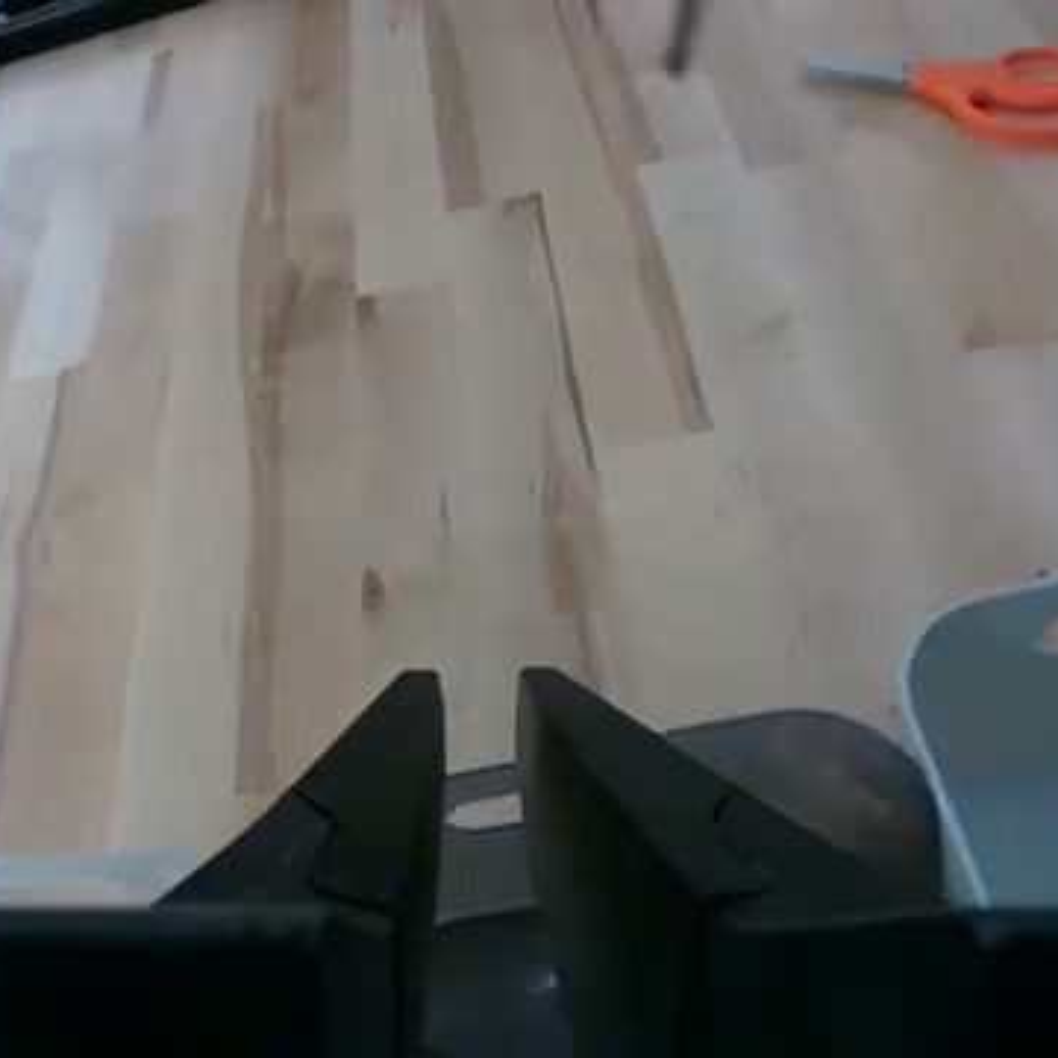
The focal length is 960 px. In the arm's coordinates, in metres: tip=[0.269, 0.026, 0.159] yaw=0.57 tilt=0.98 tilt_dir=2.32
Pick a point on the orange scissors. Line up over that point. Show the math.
Orange scissors: at (1021, 98)
Where the gripper would land: (611, 987)
Offset right in the image ≈ 0.209 m
Offset up in the image ≈ 0.323 m
Image right, in the arm's axes = (cos(yaw), sin(yaw)) = (cos(0.57), sin(0.57)) = (0.842, 0.540)
Image up, in the arm's axes = (-sin(yaw), cos(yaw)) = (-0.540, 0.842)
Move = offset right · image right + offset up · image up = 0.209 · (0.842, 0.540) + 0.323 · (-0.540, 0.842) = (0.002, 0.385) m
Target = tip + move = (0.269, 0.026) + (0.002, 0.385) = (0.271, 0.411) m
Length of the move = √(0.002² + 0.385²) = 0.385 m
Lined up before moving (within 0.02 m)? 0.385 ≥ 0.02, so no
